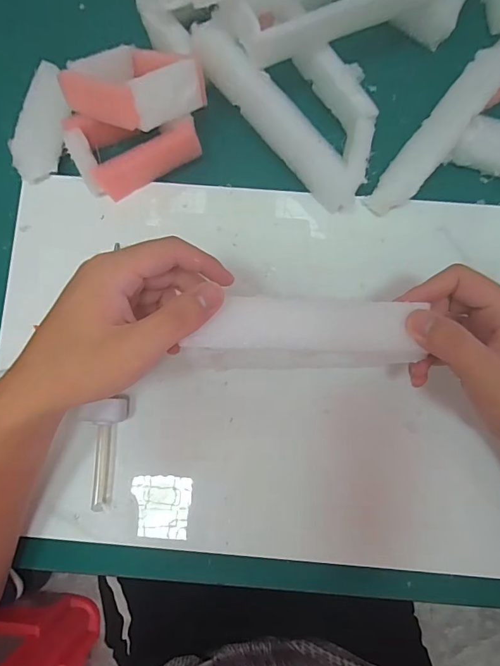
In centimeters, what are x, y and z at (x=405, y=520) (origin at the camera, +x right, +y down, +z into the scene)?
(12.2, 14.8, 30.4)

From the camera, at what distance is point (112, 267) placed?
22.5 cm

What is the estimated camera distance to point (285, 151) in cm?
35.1

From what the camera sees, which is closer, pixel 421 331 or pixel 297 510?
pixel 421 331

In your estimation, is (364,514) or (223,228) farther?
(223,228)

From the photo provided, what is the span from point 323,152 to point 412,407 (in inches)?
8.35

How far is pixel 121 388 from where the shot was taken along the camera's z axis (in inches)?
8.71

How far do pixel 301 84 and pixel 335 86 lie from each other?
0.114 ft

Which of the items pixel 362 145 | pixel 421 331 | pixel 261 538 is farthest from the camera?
pixel 362 145

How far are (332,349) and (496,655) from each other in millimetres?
1125

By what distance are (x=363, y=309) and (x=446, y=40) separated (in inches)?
10.38

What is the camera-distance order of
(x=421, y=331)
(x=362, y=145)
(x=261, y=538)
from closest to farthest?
(x=421, y=331), (x=261, y=538), (x=362, y=145)

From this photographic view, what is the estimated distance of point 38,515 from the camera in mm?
311

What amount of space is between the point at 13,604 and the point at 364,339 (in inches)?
40.74

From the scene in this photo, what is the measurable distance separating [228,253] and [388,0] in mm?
223

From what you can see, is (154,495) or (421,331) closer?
(421,331)

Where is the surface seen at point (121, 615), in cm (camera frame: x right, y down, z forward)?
(-14.4, 31.6, 42.3)

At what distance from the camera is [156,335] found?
0.222 metres

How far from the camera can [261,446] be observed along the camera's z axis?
320mm

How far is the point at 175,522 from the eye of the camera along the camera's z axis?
0.306 m

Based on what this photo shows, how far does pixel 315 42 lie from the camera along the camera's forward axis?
0.345 meters

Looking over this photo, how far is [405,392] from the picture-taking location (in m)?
0.315

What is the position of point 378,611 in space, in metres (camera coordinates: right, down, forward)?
(0.144, 0.315, 0.425)
